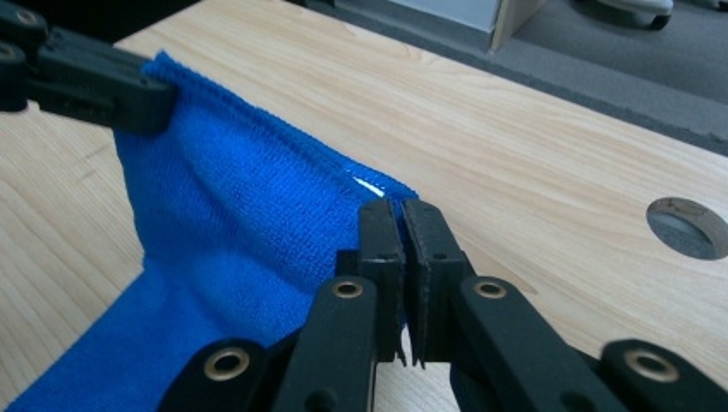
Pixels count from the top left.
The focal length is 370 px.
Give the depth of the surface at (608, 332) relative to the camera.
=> ~20.6 cm
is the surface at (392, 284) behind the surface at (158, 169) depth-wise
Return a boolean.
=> False
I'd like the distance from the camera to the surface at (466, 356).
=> ~6.7 cm
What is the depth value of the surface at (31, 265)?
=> ~24.6 cm
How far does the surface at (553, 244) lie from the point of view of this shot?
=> ~24.0 cm
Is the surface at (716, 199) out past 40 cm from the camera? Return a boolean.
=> False
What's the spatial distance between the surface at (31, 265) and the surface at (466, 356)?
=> ~29.9 cm
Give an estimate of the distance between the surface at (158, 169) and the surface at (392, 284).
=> ~11.9 cm
